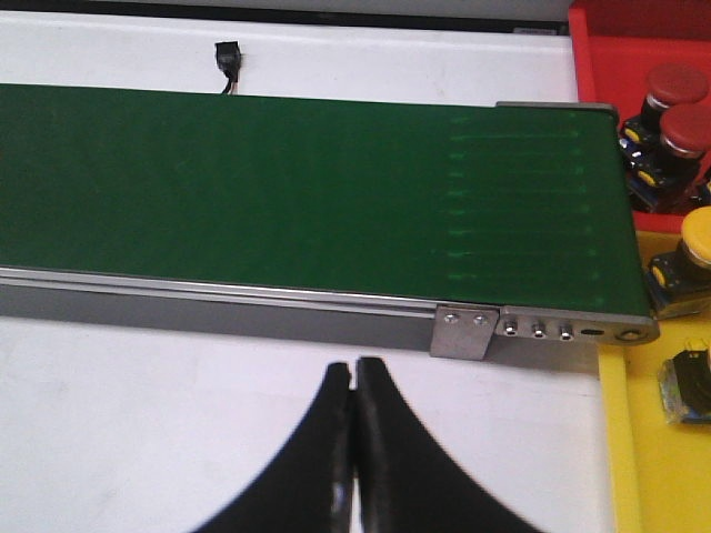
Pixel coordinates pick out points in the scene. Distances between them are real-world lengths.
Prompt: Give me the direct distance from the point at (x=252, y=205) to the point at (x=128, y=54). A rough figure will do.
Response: 29 cm.

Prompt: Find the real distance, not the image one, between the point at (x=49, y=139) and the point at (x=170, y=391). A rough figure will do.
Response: 19 cm.

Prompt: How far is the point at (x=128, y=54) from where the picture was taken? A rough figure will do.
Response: 52 cm.

